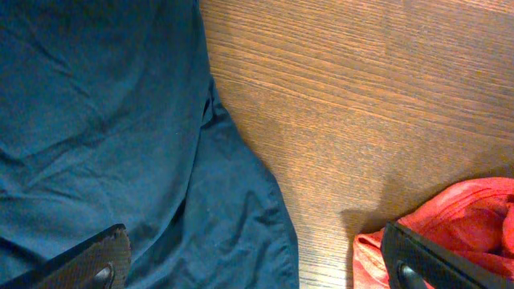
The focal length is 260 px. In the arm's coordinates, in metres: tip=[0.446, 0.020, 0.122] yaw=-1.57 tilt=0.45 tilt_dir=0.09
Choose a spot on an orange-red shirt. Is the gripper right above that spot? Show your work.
Orange-red shirt: pixel (473, 217)
Spot straight below the gripper: (262, 186)
Error right in the image ≈ 0.172 m
Error up in the image ≈ -0.023 m
Image right, in the arm's axes = (cos(yaw), sin(yaw)) = (cos(-1.57), sin(-1.57)) = (0.001, -1.000)
Image up, in the arm's axes = (-sin(yaw), cos(yaw)) = (1.000, 0.001)
Move = error right × image right + error up × image up = 0.172 × (0.001, -1.000) + (-0.023) × (1.000, 0.001) = (-0.023, -0.172) m
Target = tip + move = (0.446, 0.020) + (-0.023, -0.172) = (0.423, -0.152) m
Distance to move = √((-0.023)² + (-0.172)²) = 0.174 m
Lined up (within 0.02 m)? 0.174 ≥ 0.02, so no
